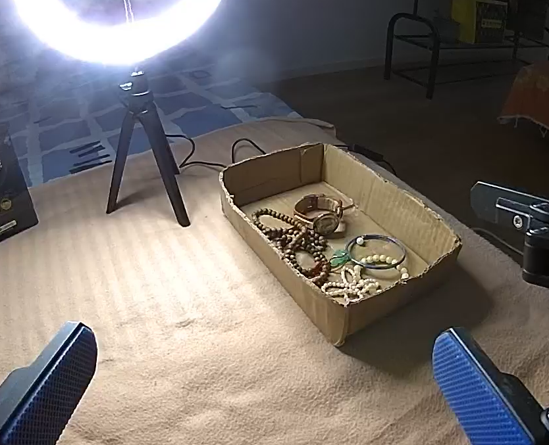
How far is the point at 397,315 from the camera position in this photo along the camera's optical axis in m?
0.397

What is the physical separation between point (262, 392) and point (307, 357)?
5.4cm

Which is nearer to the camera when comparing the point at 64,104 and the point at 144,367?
the point at 144,367

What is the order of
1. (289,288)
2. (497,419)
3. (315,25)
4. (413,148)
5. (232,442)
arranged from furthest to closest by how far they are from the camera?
(315,25) > (413,148) > (289,288) > (232,442) > (497,419)

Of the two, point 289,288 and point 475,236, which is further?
point 475,236

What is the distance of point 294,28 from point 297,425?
1.884m

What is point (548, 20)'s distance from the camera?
220.7 centimetres

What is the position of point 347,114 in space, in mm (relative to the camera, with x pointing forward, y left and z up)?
(1630, -304, 447)

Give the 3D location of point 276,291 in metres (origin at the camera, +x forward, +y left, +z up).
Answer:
(0.427, -0.002, -0.073)

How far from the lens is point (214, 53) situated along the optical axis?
67.96 inches

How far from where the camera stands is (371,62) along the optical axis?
6.998 ft

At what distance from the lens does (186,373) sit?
1.134 feet

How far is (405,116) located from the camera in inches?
64.31

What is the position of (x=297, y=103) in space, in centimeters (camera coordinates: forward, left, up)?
(172.7, -10.1, 52.1)

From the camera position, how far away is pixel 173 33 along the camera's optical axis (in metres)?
0.437

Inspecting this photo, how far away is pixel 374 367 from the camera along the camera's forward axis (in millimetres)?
350

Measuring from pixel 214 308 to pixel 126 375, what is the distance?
11.5cm

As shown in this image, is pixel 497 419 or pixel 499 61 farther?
pixel 499 61

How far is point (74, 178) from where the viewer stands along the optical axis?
2.021 ft

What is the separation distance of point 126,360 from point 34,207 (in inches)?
13.62

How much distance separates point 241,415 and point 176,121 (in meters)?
0.658

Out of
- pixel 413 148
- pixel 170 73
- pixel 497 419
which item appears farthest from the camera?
pixel 413 148

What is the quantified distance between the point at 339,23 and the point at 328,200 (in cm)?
173.8
